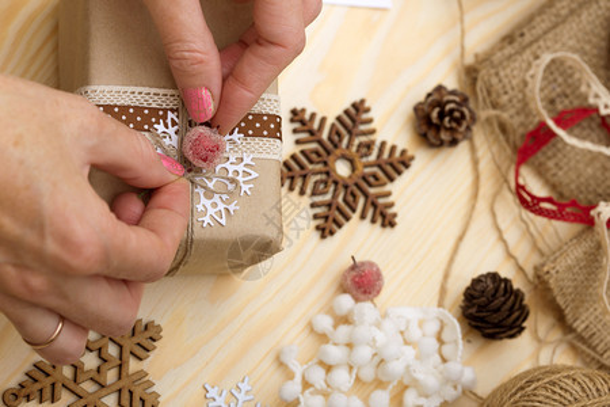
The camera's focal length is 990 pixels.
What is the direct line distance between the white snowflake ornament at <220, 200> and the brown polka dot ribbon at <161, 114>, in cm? Approx. 5.3 centimetres
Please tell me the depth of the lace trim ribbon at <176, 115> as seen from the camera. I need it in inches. Approx. 19.8 inches
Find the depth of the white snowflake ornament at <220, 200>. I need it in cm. Approx. 50.1 centimetres
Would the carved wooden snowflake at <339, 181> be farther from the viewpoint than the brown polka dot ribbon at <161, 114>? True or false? True
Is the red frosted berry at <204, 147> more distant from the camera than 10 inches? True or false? True
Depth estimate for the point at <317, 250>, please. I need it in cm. Approx. 60.2 centimetres
